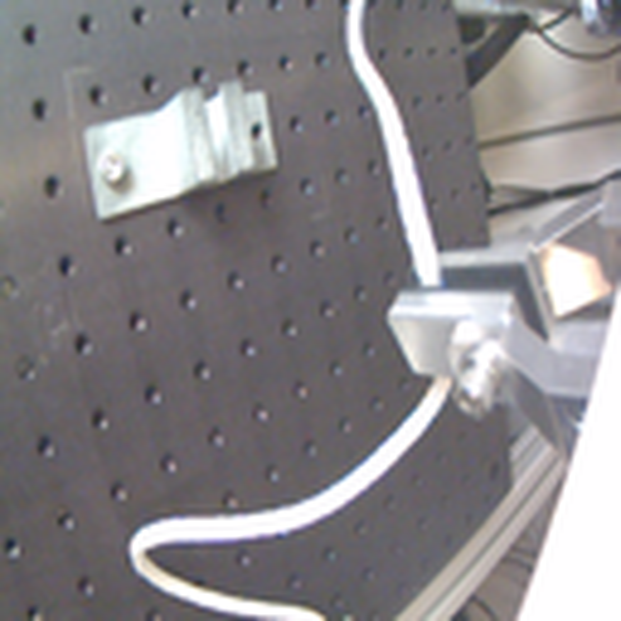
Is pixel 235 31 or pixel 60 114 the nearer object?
pixel 60 114

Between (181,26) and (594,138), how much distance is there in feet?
3.030

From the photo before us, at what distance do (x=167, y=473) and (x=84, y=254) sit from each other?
80 millimetres

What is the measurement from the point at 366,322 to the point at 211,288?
96 mm

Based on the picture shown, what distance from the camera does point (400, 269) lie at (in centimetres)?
30.1

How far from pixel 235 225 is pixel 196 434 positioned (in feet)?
0.245

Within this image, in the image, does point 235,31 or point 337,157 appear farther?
point 337,157

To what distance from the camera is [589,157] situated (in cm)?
89.3

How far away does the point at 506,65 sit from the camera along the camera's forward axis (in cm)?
100.8

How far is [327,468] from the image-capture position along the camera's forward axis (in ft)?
0.887

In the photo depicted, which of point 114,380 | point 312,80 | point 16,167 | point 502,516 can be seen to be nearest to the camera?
point 16,167

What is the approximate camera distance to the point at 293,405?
0.257m

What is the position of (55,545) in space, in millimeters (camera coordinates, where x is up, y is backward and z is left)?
(-74, -187, 104)

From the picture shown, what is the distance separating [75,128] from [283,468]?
156 mm

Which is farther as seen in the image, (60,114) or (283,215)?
(283,215)

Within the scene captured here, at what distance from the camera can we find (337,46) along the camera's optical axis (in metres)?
0.271

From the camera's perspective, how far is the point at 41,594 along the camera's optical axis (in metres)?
0.182

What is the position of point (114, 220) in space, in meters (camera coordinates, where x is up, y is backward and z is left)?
(0.028, -0.202, 0.080)

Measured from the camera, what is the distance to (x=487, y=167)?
108.3cm

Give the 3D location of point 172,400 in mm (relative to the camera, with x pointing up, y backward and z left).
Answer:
(-30, -218, 59)

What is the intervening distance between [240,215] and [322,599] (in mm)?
164

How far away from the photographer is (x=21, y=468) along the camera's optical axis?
0.179 meters

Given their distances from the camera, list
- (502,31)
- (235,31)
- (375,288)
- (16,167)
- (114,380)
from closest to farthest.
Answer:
(16,167)
(114,380)
(235,31)
(375,288)
(502,31)
